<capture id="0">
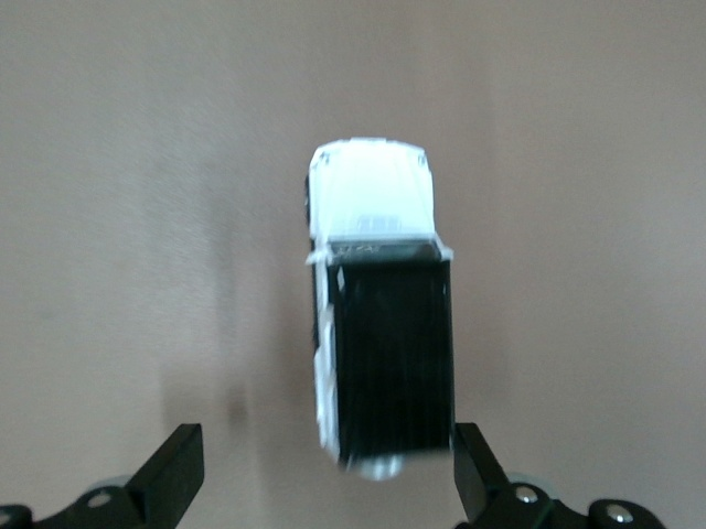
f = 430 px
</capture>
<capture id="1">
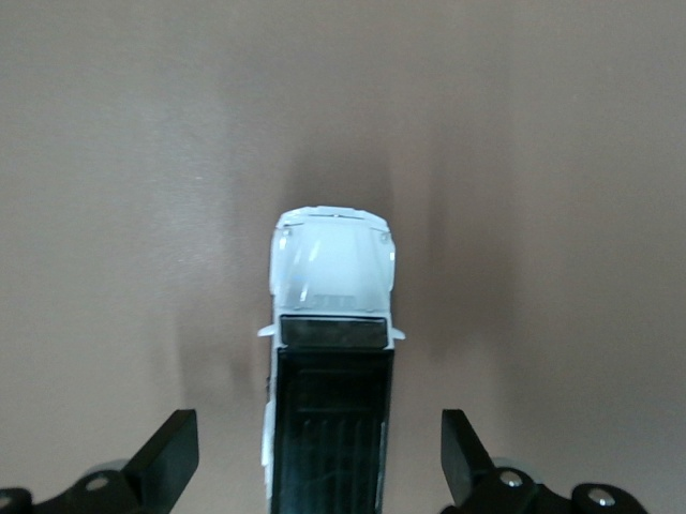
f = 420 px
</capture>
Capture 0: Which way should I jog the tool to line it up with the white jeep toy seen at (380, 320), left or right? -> To reach the white jeep toy seen at (380, 320), the hand has to go right.
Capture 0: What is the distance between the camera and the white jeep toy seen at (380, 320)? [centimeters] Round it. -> Looking through the camera, the white jeep toy seen at (380, 320) is about 13 cm away.
